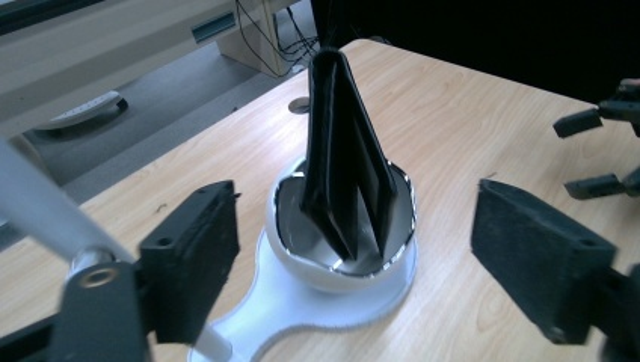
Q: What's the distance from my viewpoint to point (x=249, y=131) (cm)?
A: Maybe 51.4 centimetres.
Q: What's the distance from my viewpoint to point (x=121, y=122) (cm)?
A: Maybe 161.4 centimetres.
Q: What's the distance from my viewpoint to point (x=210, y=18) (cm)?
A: Maybe 135.0 centimetres.
